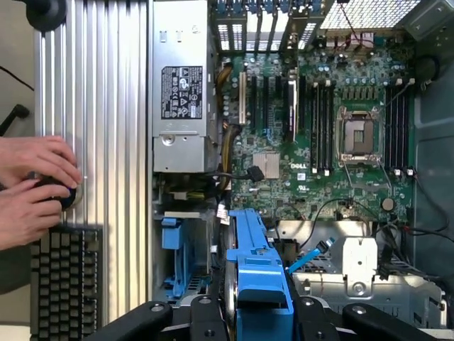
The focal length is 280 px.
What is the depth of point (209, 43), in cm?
36.2
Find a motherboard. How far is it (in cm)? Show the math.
Position in the image: (323, 115)
Opposite edges: (318, 49), (318, 209)
Apparent size = 209 - 49 = 160 px
True size ≈ 27.4 cm
Depth = focal length · true size / apparent size = 280 · 27.4 / 160 = 48.0 cm
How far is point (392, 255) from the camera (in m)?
0.469
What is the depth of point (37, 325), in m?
0.503
